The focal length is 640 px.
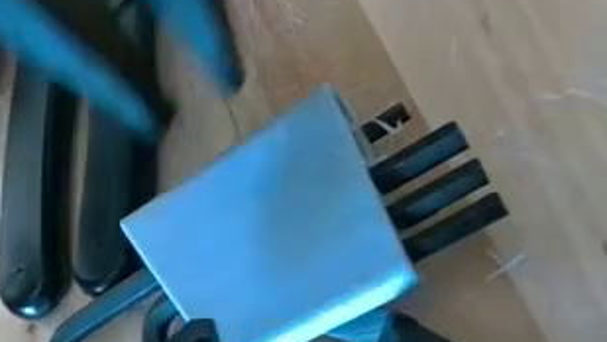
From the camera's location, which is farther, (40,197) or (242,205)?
(40,197)

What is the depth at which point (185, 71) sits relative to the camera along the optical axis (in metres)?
0.167

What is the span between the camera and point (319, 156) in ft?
0.368

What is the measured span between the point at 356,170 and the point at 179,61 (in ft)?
0.258

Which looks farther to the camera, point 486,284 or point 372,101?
point 372,101

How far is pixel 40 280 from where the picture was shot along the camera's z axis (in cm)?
14.8

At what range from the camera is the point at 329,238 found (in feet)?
0.350

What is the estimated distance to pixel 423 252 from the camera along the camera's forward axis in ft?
0.381

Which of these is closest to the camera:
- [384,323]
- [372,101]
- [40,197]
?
[384,323]

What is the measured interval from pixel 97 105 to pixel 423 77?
0.085 metres

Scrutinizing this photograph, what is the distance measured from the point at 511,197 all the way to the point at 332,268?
0.119 ft

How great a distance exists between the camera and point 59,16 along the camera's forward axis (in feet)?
0.424

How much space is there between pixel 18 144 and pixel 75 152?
0.060 feet

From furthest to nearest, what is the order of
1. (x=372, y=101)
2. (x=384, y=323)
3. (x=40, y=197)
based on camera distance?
(x=40, y=197)
(x=372, y=101)
(x=384, y=323)

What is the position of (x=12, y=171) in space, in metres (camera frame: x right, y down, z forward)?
(-0.079, 0.000, 0.168)

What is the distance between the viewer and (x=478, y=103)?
0.127 metres

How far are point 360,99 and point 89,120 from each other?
7.4cm

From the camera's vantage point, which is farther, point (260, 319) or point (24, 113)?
point (24, 113)

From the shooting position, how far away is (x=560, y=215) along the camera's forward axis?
112 millimetres

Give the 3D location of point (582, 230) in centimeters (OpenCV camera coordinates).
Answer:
(4.6, 1.0, 11.0)

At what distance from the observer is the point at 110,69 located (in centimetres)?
13.7

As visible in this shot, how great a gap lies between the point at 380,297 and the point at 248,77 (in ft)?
0.241

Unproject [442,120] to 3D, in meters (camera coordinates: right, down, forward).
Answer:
(0.027, -0.009, 0.129)
